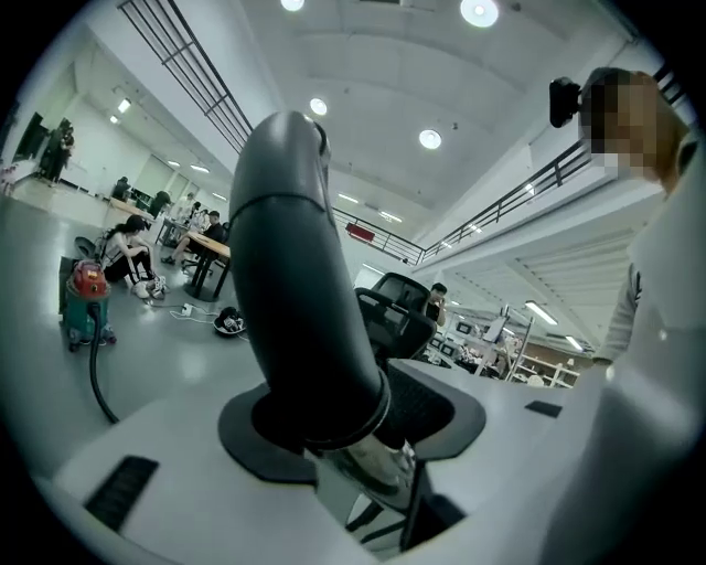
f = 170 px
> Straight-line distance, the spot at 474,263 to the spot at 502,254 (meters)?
~0.698 m
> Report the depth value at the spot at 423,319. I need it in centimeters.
~83.4 cm
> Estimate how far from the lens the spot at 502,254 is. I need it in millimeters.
~1852 mm
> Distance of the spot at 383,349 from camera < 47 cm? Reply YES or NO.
NO
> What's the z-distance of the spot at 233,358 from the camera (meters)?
~1.259 m
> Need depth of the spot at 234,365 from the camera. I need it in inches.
~46.4 in
